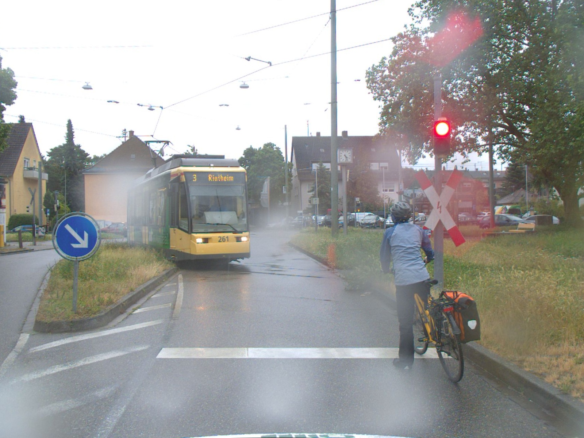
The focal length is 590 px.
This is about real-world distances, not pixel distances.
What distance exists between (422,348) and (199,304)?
147 inches

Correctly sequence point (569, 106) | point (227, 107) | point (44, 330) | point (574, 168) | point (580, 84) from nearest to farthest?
point (44, 330), point (580, 84), point (227, 107), point (569, 106), point (574, 168)

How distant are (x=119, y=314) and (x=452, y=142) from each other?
3238 centimetres

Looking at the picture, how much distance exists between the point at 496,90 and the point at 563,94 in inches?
127

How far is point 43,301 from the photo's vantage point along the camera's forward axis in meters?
9.95

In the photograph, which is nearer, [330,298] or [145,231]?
[145,231]

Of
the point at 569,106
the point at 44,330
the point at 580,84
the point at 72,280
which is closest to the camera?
the point at 44,330

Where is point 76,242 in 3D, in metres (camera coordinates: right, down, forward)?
(-3.15, 0.33, 8.52)

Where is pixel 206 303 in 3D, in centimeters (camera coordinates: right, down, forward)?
(-151, 143, 1038)

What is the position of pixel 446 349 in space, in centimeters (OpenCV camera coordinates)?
(147, 118, 564)

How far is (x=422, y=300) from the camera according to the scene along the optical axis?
6.37 metres

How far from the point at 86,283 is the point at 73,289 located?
290 millimetres

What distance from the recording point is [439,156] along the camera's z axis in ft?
141

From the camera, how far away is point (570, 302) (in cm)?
673

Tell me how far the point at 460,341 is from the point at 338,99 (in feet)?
71.6

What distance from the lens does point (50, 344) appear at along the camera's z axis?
26.9 ft

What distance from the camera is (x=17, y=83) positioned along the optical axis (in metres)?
29.0

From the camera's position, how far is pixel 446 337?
222 inches

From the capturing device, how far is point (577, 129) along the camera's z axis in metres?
27.7

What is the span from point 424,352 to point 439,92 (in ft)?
97.5

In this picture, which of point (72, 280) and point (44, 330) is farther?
point (72, 280)

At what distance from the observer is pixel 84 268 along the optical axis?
13.0 metres

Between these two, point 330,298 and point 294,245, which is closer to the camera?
point 330,298
